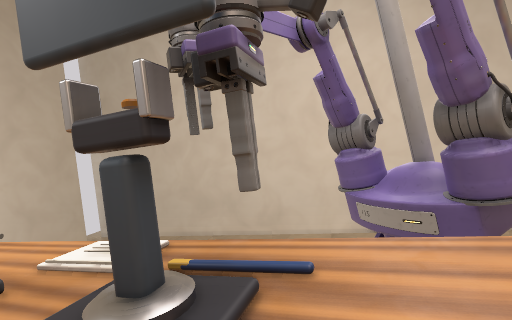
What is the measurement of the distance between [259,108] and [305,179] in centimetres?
89.4

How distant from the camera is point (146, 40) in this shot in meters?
3.52

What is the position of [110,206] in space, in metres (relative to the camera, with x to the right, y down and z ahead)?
(-0.104, 0.033, 0.207)

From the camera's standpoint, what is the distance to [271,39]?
3002 mm

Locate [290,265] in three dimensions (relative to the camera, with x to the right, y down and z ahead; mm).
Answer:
(33, 101, 278)

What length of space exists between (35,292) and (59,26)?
0.27 m

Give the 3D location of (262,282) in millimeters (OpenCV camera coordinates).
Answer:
(6, 114, 269)

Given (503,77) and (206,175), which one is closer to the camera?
(503,77)

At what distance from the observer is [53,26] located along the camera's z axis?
225 millimetres

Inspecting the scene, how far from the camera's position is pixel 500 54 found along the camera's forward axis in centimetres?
236.8

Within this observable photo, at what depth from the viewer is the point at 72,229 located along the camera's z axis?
11.455ft

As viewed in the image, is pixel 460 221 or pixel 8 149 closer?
pixel 460 221

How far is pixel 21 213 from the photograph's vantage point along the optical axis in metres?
3.00

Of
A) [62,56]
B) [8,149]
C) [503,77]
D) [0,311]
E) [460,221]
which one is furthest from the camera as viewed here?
[8,149]

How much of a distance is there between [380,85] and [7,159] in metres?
3.74

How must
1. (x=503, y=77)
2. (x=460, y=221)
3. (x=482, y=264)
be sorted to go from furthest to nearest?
1. (x=503, y=77)
2. (x=460, y=221)
3. (x=482, y=264)

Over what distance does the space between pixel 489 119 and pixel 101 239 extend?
14.088 feet

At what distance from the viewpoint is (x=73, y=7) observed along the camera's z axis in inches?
8.54

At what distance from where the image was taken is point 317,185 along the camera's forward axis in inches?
115.60

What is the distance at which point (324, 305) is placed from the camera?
21.8 centimetres

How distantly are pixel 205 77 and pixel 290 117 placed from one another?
278.0 centimetres

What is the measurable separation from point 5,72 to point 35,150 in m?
0.84

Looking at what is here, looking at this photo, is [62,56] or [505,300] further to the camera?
[62,56]
